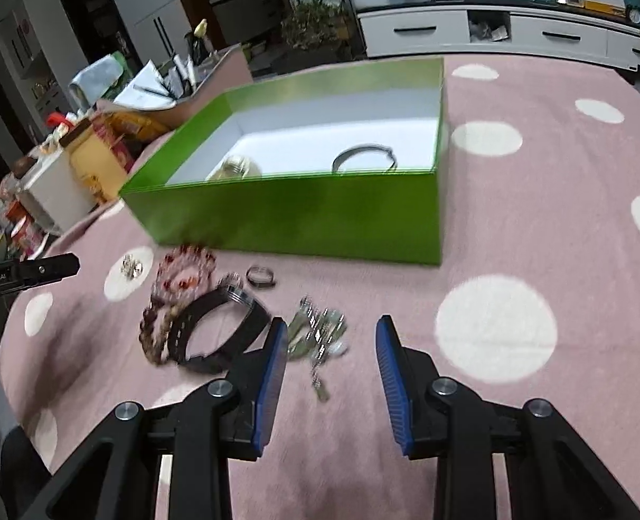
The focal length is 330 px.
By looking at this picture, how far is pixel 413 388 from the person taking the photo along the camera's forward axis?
0.080m

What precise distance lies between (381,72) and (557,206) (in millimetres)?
215

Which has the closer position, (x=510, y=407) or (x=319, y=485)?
(x=510, y=407)

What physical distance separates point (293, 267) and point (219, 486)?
0.614 ft

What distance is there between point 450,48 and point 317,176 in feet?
5.803

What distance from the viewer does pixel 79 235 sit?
1.295 feet

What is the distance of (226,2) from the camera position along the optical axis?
7.653 feet

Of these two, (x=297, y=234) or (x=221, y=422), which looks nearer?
(x=221, y=422)

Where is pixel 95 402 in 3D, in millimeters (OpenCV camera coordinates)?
(-183, 118, 199)

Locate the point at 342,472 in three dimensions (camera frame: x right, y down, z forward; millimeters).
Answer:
(10, 105, 135)

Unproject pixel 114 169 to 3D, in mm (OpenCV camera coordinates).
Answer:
(-319, -135, 416)

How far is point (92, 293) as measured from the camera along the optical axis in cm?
29.4

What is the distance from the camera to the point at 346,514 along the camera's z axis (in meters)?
0.120

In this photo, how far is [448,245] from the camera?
8.13 inches

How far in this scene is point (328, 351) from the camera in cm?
18.3

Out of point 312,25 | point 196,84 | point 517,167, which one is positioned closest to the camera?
point 517,167

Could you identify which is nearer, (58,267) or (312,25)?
(58,267)

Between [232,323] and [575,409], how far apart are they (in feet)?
0.712

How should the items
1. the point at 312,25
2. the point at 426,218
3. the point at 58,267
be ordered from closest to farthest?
the point at 426,218 → the point at 58,267 → the point at 312,25

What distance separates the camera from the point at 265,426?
7.7cm

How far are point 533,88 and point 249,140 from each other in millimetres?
388

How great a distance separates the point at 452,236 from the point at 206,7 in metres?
2.953

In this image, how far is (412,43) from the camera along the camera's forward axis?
1.438 m
